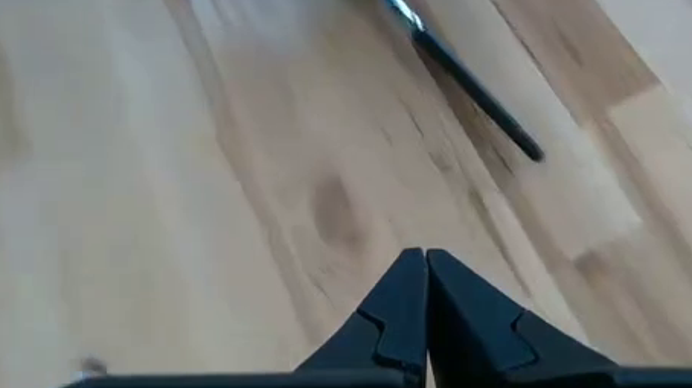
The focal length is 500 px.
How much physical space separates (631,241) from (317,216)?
0.12m

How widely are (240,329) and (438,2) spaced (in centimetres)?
17.3

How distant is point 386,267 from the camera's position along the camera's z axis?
0.20 m

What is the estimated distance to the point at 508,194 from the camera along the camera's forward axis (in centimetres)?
19.8

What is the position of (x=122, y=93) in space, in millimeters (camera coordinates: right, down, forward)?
(-105, -48, 242)

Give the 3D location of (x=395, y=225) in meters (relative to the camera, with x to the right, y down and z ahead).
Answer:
(0.021, 0.013, 0.201)

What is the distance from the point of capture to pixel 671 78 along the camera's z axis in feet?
0.67

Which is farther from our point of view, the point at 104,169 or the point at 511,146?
the point at 104,169

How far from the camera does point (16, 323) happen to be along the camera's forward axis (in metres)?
0.21

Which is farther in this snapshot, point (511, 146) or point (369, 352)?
point (511, 146)

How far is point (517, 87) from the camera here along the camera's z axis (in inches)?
8.41

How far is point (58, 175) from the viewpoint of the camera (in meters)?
0.23

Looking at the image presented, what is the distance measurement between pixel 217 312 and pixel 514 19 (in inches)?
7.28

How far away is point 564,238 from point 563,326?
0.03 meters

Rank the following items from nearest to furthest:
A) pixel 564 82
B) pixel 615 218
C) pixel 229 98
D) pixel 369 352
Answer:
pixel 369 352 → pixel 615 218 → pixel 564 82 → pixel 229 98

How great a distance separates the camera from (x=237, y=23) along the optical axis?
247mm

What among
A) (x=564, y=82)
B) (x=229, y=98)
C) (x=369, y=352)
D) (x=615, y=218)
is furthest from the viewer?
(x=229, y=98)

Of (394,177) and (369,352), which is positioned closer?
(369,352)

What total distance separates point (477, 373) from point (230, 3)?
0.764ft

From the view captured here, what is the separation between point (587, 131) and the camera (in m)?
0.20

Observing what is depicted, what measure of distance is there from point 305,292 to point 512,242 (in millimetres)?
84

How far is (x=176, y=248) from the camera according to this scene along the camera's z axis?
211 millimetres

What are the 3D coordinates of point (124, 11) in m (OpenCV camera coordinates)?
(-0.113, -0.094, 0.259)
